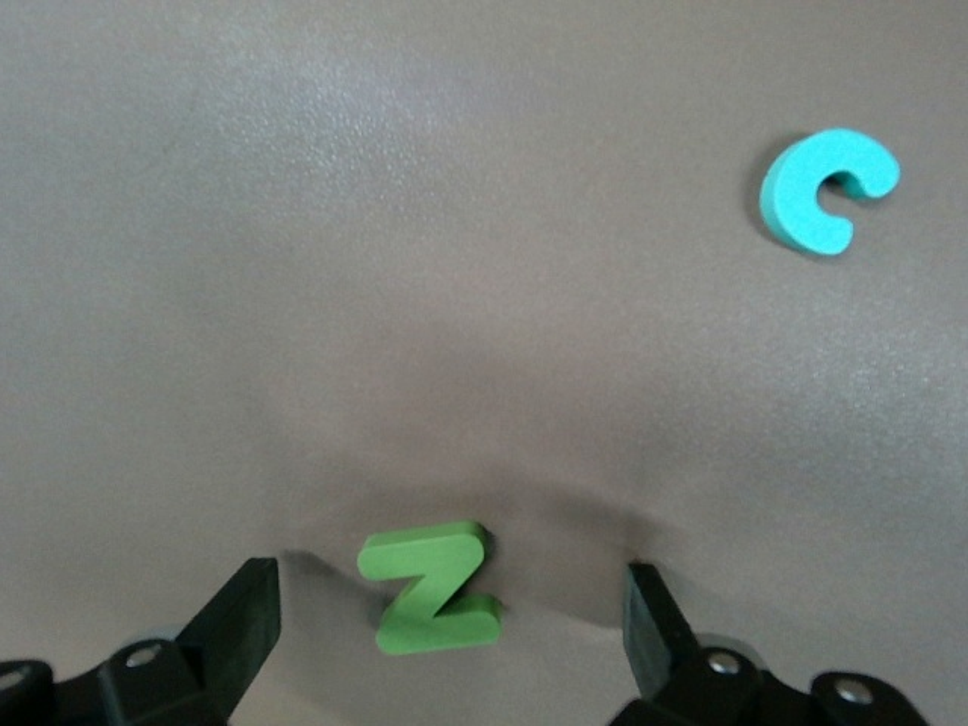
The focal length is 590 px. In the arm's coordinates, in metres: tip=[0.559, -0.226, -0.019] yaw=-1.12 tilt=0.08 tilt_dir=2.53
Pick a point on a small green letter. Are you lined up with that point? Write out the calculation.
Small green letter: pixel (442, 555)
Spot straight below the gripper: (452, 591)
Gap right in the picture ≈ 0.001 m
Gap up in the picture ≈ 0.020 m
Picture right, in the arm's axes = (cos(yaw), sin(yaw)) = (cos(-1.12), sin(-1.12)) = (0.436, -0.900)
Picture up, in the arm's axes = (-sin(yaw), cos(yaw)) = (0.900, 0.436)
Move = gap right × picture right + gap up × picture up = 0.001 × (0.436, -0.900) + 0.020 × (0.900, 0.436) = (0.018, 0.008) m
New position = tip + move = (0.559, -0.226) + (0.018, 0.008) = (0.577, -0.218) m
Distance to move = √(0.018² + 0.008²) = 0.01970 m
Lined up (within 0.02 m)? 0.01970 < 0.02, so yes
